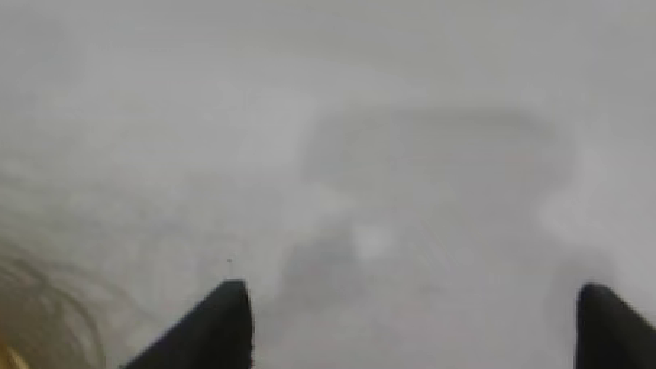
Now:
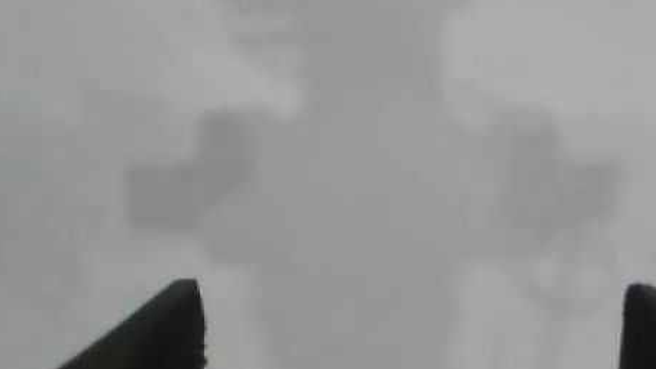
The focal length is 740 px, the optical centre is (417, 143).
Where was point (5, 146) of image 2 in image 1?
[334, 186]
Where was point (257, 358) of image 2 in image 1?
out of view
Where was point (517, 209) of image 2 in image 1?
out of view
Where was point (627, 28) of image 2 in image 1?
out of view
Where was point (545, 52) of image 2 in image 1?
out of view
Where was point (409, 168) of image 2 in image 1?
out of view
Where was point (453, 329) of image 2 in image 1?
out of view
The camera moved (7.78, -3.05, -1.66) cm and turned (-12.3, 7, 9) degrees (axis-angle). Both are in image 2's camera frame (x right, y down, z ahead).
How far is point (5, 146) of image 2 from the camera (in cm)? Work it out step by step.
In image 1: (334, 186)
Lens distortion: small
Without the rotation = (334, 186) rotated by (12.3, -7, -9) degrees = (235, 46)
Parallax in x = 235 - 5 = 230 px
Pixels from centre = 235 - 417 = -182 px
Depth = (focal length * move right - pixels from centre * move ahead) / parallax = (740 * 7.78 - (-182) * (-1.66)) / 230 = (5757.2 - 302.12) / 230 = 5455.08 / 230 = 23.7 cm
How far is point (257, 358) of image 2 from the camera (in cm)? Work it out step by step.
In image 1: out of view, so can't triangulate
Depth by eye ≈ 25.5 cm
